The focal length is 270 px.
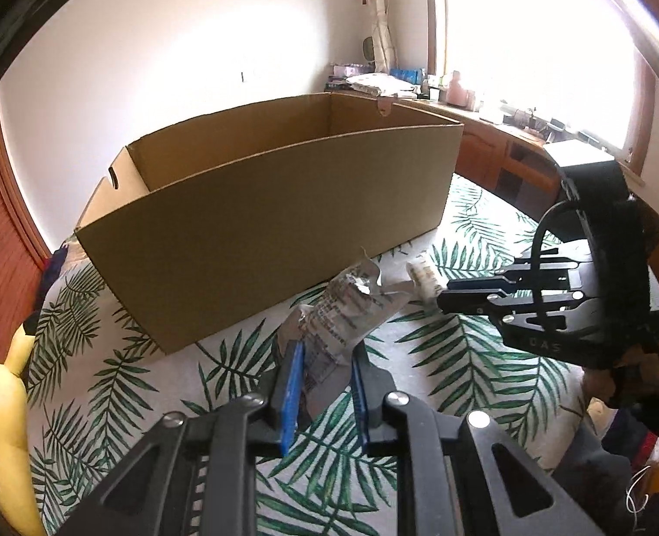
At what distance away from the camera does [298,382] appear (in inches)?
3.74

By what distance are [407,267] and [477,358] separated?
0.310 ft

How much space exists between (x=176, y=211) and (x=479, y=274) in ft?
0.836

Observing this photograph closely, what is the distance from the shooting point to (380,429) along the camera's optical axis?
0.067 meters

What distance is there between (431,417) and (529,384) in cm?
15.1

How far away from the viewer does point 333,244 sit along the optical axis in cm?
20.5

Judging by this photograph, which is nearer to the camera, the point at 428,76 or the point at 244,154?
the point at 244,154

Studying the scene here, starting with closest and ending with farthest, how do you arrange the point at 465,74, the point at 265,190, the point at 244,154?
the point at 265,190
the point at 244,154
the point at 465,74

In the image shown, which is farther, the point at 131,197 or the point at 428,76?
the point at 428,76

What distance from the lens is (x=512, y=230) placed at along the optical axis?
0.944ft

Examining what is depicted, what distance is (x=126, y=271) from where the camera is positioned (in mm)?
118

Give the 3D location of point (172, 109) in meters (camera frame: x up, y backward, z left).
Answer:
(1.104, -1.357, 1.070)

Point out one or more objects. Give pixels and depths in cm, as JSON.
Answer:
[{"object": "open brown cardboard box", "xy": [261, 217], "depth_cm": 15.2}, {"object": "crinkled silver snack packet", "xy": [348, 304], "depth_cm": 11.7}]

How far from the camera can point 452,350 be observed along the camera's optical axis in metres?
0.176

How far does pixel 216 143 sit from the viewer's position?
30.5 centimetres

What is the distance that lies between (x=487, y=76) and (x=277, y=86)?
1.513 meters

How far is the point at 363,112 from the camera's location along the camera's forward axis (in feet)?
1.014

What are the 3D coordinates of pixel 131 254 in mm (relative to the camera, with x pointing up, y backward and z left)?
(8, -115, 107)
